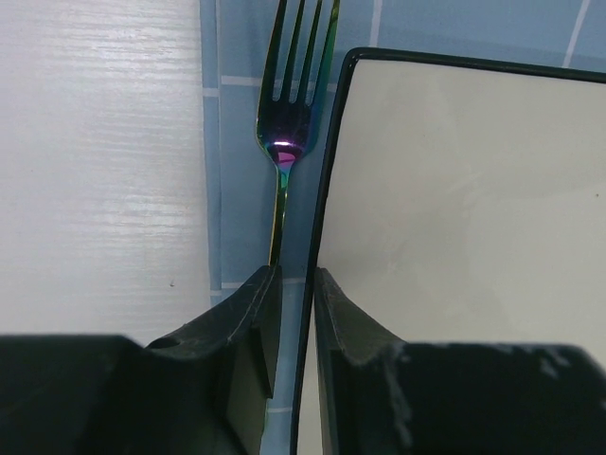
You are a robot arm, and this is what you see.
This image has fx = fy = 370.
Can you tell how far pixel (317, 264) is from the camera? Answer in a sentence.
The depth of pixel (317, 264) is 16.1 cm.

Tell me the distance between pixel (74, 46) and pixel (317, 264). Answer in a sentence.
Pixel (317, 264) lies at a distance from pixel (74, 46) of about 11.7 cm.

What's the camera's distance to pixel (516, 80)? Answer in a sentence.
Pixel (516, 80) is at a depth of 13.7 cm.

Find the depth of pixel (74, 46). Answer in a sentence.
Pixel (74, 46) lies at roughly 11.9 cm from the camera.

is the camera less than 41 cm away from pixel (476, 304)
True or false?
true

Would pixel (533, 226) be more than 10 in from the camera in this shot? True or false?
false

